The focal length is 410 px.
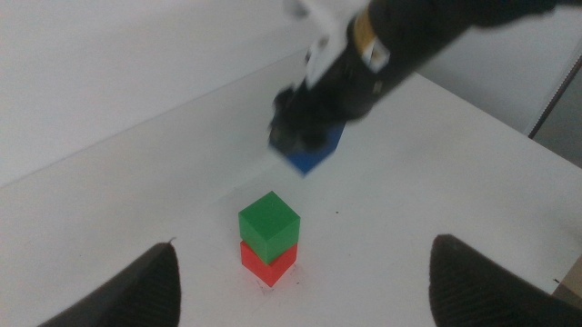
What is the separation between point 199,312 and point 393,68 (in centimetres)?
37.0

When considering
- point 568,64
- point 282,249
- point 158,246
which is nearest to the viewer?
point 158,246

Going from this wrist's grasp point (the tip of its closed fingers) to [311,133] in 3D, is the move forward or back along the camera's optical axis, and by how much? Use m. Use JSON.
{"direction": "forward", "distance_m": 0.205}

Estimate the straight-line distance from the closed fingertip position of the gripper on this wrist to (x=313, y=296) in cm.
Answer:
40.1

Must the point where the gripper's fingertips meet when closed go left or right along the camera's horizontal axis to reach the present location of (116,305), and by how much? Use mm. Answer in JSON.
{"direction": "left", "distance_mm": 39}

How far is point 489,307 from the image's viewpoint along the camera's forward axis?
0.285 feet

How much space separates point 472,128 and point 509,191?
0.132m

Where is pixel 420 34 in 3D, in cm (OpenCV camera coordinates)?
(6.7, -7.1, 22.3)

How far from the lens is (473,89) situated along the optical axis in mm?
918

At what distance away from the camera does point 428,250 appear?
0.543 meters

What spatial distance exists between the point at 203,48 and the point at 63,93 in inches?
8.86

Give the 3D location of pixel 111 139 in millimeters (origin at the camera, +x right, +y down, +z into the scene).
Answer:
(-298, -42, 669)

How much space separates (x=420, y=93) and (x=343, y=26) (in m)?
0.515

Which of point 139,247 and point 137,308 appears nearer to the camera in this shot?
point 137,308

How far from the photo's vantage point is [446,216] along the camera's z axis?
578mm

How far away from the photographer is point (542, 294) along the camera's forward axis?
83 mm

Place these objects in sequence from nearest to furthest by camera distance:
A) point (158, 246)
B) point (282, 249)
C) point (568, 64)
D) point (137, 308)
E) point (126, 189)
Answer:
point (137, 308)
point (158, 246)
point (282, 249)
point (126, 189)
point (568, 64)

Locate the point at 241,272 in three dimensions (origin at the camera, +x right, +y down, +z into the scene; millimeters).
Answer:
(-68, 135, 516)

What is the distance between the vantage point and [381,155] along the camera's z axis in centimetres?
64.9

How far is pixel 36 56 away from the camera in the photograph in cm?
52.6

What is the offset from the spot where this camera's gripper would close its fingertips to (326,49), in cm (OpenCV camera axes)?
(1.8, -11.2, 17.8)

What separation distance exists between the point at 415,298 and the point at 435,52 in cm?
35.4

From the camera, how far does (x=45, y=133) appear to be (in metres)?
0.596

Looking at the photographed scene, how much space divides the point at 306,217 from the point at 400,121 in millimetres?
257

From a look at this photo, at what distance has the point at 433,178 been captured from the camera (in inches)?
24.45

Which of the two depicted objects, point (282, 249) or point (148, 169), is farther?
point (148, 169)

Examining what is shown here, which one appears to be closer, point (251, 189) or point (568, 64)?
point (251, 189)
